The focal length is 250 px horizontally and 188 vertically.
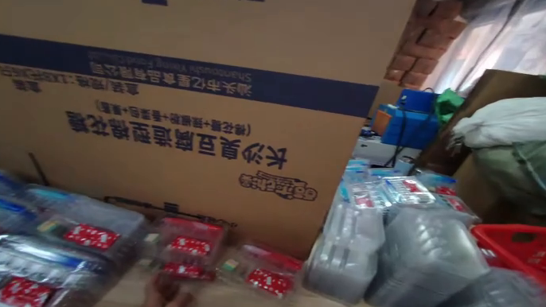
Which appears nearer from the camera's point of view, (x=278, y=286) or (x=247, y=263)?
(x=278, y=286)

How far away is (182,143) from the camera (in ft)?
1.486

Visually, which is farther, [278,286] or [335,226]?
[335,226]

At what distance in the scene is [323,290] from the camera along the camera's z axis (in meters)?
0.464

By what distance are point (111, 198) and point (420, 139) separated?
66.99 inches

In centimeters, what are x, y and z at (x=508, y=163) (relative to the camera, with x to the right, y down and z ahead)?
(89.8, 5.2, 93.7)

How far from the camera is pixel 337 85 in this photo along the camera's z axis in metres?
0.340

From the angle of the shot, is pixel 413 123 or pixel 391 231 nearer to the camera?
pixel 391 231

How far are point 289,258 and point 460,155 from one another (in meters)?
1.290

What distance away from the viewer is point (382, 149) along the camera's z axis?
1.654 metres

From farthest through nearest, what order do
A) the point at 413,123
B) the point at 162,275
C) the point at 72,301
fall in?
1. the point at 413,123
2. the point at 162,275
3. the point at 72,301

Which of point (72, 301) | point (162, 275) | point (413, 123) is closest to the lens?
point (72, 301)

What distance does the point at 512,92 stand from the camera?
3.687 ft

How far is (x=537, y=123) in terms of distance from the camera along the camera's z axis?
942mm

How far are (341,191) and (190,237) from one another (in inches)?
15.72

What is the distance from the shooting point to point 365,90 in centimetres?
33.7

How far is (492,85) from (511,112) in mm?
210

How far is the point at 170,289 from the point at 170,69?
50.0 centimetres

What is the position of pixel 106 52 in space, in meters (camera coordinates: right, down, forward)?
(-0.245, -0.196, 0.393)

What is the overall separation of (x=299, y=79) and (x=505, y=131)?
3.668 ft

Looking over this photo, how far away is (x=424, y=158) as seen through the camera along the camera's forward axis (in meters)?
1.591

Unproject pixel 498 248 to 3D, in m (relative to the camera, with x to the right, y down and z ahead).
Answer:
(0.473, 0.264, 0.500)

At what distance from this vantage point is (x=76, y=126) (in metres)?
0.486
